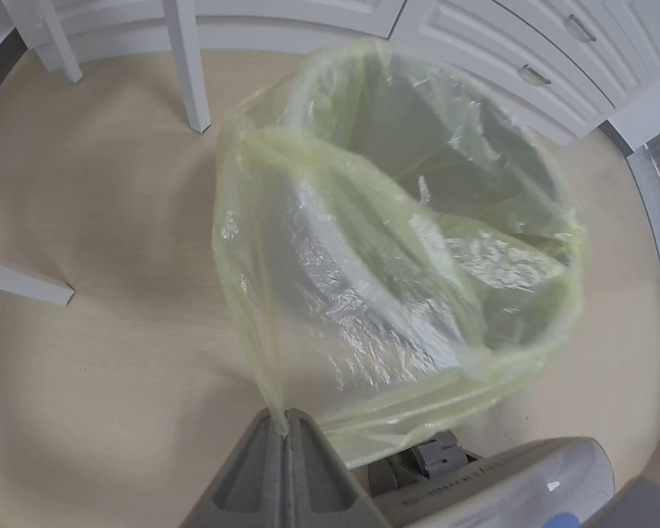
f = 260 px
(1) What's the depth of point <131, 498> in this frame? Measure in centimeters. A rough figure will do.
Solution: Depth: 19cm.
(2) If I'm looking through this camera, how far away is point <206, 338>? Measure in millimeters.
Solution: It's roughly 288mm from the lens.
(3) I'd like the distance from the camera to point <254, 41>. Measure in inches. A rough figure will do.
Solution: Maybe 17in.
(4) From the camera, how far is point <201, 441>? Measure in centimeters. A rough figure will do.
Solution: Somewhere near 25cm.
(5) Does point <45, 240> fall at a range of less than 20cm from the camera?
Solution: No
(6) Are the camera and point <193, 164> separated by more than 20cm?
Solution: Yes
